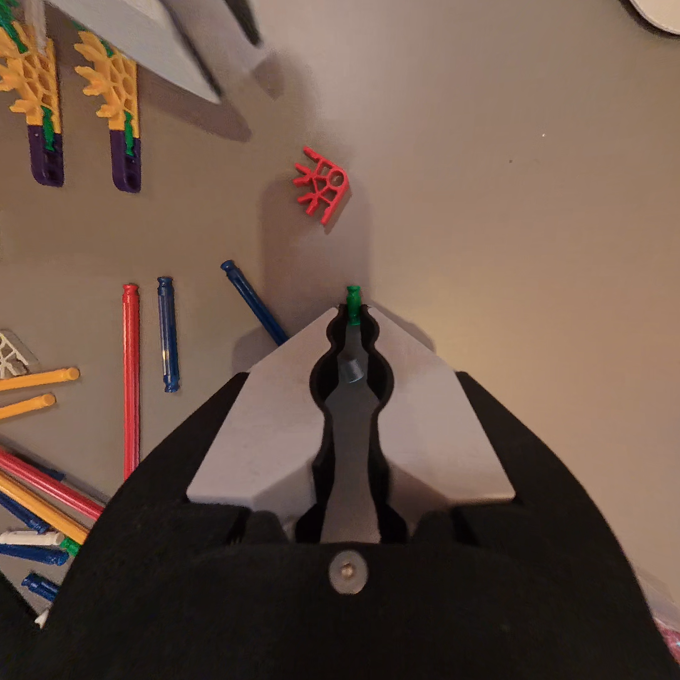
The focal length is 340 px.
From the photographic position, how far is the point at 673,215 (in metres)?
0.134

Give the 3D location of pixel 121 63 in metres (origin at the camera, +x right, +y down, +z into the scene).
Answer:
(-0.090, -0.115, 0.143)

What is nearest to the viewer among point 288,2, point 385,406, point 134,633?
point 134,633

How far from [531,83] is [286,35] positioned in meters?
0.105

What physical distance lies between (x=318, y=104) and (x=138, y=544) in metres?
0.165

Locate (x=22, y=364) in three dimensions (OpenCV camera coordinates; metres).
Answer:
(-0.161, 0.012, 0.177)

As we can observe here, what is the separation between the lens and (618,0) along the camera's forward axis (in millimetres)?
127

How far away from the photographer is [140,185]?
0.522 feet

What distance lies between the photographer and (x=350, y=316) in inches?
5.82

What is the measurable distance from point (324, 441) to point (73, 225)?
0.173 meters

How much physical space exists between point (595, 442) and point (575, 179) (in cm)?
11.6

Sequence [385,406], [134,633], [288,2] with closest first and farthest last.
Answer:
[134,633] < [385,406] < [288,2]

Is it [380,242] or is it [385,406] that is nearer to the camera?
[385,406]

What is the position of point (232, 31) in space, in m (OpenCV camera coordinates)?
(-0.046, -0.133, 0.147)

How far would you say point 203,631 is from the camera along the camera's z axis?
44 mm

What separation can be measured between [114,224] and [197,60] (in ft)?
0.331

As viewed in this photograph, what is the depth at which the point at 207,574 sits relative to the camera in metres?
0.050

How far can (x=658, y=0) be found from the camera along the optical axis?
12.2cm

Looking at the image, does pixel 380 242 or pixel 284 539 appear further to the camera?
pixel 380 242

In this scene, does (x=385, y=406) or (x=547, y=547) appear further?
(x=385, y=406)

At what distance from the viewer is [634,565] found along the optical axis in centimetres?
15.3

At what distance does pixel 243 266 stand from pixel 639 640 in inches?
6.39

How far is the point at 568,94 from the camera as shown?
13.4 cm
